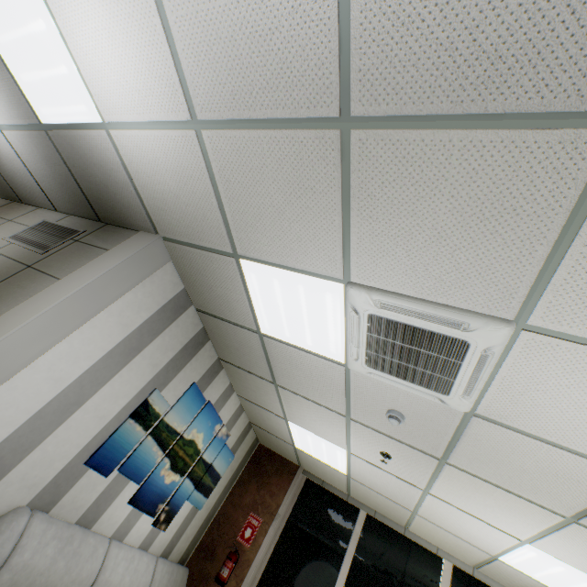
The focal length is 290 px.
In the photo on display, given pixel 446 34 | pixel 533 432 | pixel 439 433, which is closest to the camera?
pixel 446 34

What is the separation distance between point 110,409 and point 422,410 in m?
3.00

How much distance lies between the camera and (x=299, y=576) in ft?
15.6

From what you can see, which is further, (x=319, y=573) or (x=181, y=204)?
(x=319, y=573)

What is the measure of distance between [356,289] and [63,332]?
2349 mm

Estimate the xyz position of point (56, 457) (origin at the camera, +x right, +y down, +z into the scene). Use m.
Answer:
(-2.11, 1.45, 2.61)

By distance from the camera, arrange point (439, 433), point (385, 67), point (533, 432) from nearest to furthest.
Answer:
point (385, 67)
point (533, 432)
point (439, 433)

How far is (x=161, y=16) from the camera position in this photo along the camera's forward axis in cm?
155

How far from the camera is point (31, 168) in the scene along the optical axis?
342 cm

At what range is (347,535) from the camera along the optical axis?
505 cm

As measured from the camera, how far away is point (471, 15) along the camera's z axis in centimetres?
100

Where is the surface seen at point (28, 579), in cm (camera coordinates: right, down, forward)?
(-215, 232, 239)

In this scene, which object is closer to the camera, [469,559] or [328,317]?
[328,317]

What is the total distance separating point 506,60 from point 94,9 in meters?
2.19

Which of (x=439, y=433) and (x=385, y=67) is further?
(x=439, y=433)

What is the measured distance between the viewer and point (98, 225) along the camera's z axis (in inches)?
133

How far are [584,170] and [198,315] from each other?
11.5 ft

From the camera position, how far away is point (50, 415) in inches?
97.7

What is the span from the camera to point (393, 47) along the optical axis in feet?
3.77

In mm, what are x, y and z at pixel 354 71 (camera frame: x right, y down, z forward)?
(262, -956, 1262)

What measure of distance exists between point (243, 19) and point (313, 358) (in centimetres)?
251

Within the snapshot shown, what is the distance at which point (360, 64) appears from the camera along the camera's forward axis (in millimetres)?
1236

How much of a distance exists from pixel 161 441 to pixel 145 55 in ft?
12.7
